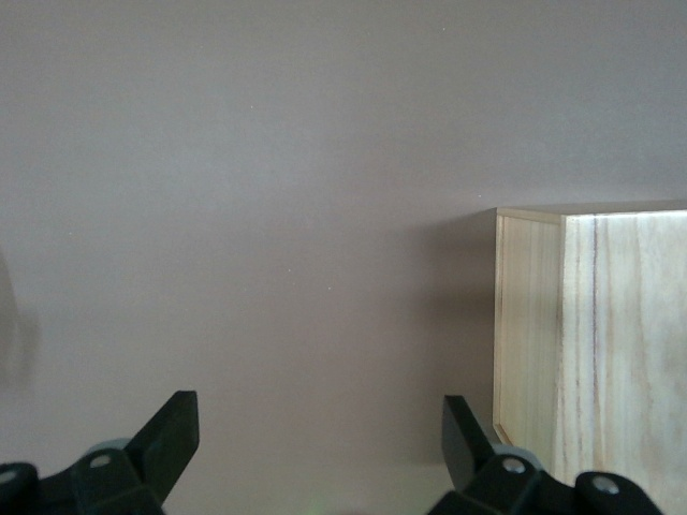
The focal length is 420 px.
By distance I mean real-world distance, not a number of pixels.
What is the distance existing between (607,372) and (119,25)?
0.750m

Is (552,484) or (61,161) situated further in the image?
(61,161)

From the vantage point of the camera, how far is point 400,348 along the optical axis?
63.9cm

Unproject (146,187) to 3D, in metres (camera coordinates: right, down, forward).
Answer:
(-0.297, -0.111, 0.614)

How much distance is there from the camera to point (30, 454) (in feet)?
2.280

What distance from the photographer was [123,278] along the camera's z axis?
0.639 meters

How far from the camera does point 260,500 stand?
2.274ft

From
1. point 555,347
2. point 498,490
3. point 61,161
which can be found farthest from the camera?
point 61,161

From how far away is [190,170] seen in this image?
607 millimetres

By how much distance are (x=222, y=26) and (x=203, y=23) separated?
2.7 cm

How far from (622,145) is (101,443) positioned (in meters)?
0.928

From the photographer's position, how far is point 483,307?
62.4cm

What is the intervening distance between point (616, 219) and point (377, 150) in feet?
1.034

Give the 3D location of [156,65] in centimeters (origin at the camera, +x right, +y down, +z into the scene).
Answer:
(-27.0, -27.8, 58.5)

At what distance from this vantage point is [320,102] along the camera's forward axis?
0.585 metres

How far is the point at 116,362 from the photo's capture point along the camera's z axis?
662mm

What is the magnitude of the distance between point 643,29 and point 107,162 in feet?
2.527

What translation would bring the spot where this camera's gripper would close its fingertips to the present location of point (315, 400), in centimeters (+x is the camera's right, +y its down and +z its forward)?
(-4.0, 15.8, 49.5)

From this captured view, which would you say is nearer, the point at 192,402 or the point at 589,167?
the point at 192,402

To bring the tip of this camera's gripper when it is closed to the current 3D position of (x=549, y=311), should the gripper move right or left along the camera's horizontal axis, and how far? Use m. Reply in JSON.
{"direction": "right", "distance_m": 0.225}

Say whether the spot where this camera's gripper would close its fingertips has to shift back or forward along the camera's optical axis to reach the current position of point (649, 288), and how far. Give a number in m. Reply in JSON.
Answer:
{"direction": "forward", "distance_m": 0.239}

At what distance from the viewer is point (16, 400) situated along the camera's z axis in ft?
2.230

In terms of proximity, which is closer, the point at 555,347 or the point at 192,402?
the point at 192,402

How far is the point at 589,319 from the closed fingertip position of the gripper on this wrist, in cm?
35.1

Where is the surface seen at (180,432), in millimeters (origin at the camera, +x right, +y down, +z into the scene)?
(-55, 56, 136)

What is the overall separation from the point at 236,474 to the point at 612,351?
0.588 meters

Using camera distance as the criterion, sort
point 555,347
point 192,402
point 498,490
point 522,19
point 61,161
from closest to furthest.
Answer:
point 498,490 < point 192,402 < point 555,347 < point 522,19 < point 61,161
